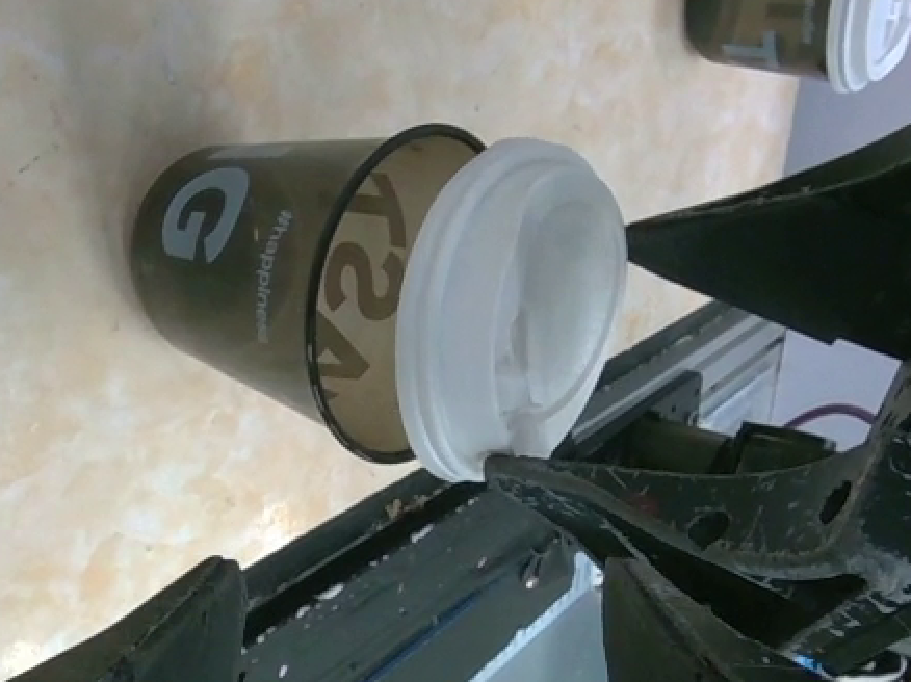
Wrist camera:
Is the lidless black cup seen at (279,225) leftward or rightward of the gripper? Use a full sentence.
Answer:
With respect to the fingers, the lidless black cup seen at (279,225) is located on the left.
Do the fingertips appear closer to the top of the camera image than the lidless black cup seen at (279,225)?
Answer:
No.
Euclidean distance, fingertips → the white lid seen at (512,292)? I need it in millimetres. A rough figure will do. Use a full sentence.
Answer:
The gap from the gripper tips to the white lid seen at (512,292) is around 85 mm.
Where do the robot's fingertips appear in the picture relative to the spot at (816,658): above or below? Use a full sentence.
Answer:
The robot's fingertips appear above the spot at (816,658) in the picture.
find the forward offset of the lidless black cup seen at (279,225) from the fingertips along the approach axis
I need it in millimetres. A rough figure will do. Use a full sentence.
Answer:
To be level with the lidless black cup seen at (279,225), the gripper must still advance 101 mm.
